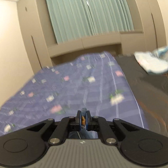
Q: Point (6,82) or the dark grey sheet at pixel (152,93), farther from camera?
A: Point (6,82).
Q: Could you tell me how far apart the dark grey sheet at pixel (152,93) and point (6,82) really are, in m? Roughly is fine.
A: 1.87 m.
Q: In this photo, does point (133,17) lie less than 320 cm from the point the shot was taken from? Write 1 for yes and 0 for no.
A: 1
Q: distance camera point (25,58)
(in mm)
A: 1724 mm.
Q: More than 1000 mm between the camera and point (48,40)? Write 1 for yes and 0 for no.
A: 1
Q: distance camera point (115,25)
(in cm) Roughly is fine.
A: 170 cm.
